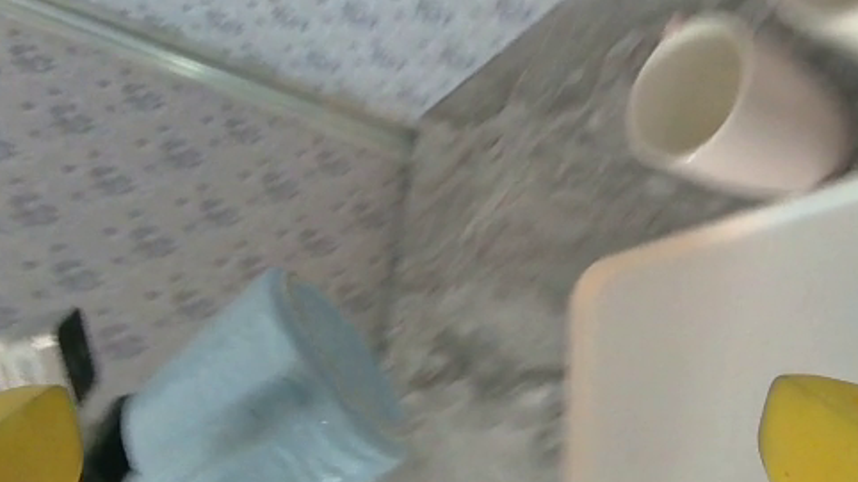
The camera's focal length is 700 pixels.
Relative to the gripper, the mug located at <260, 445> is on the left.
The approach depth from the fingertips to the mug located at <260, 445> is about 121 mm.
